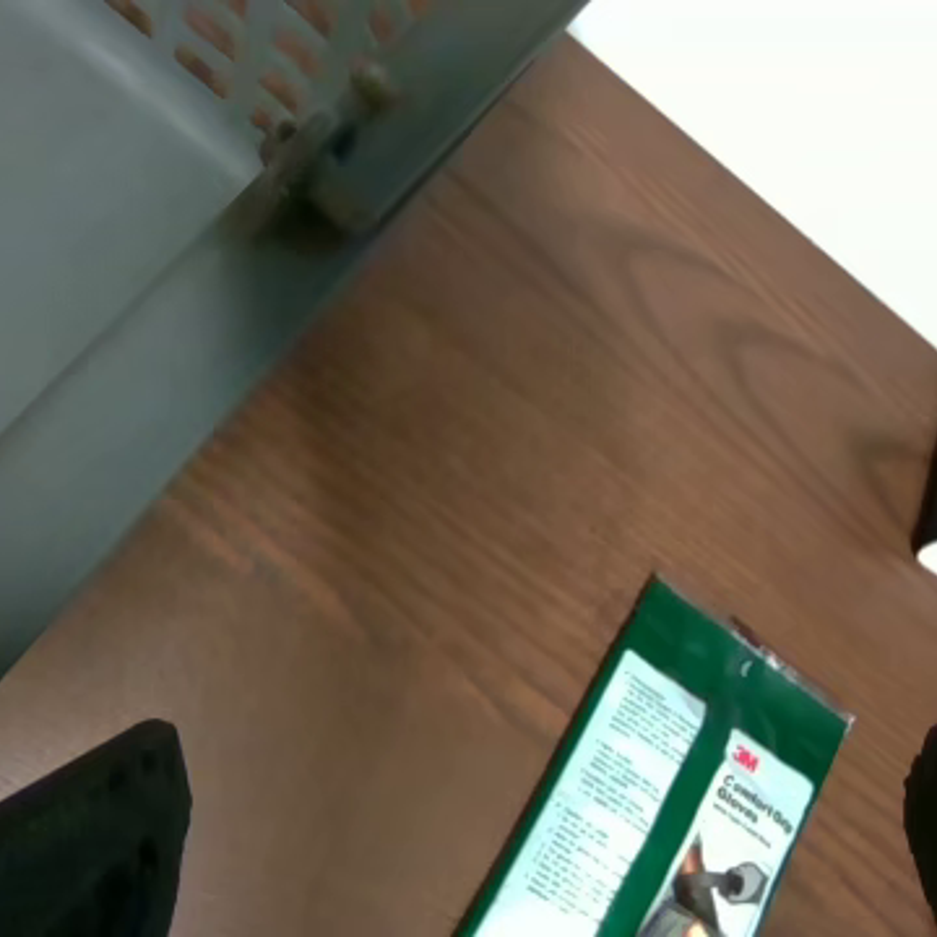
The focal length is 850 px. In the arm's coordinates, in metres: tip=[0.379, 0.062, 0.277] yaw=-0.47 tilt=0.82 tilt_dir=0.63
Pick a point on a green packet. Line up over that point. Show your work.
Green packet: at (670, 805)
Spot straight below the gripper: (240, 710)
Offset right in the picture ≈ 0.197 m
Offset up in the picture ≈ -0.042 m
Picture right, in the arm's axes = (cos(yaw), sin(yaw)) = (cos(-0.47), sin(-0.47)) = (0.892, -0.453)
Picture up, in the arm's axes = (-sin(yaw), cos(yaw)) = (0.453, 0.892)
Move = offset right × picture right + offset up × picture up = 0.197 × (0.892, -0.453) + (-0.042) × (0.453, 0.892) = (0.157, -0.127) m
Target = tip + move = (0.379, 0.062) + (0.157, -0.127) = (0.536, -0.065) m
Length of the move = √(0.157² + (-0.127)²) = 0.202 m
Lined up before the move (within 0.02 m)? 0.202 ≥ 0.02, so no
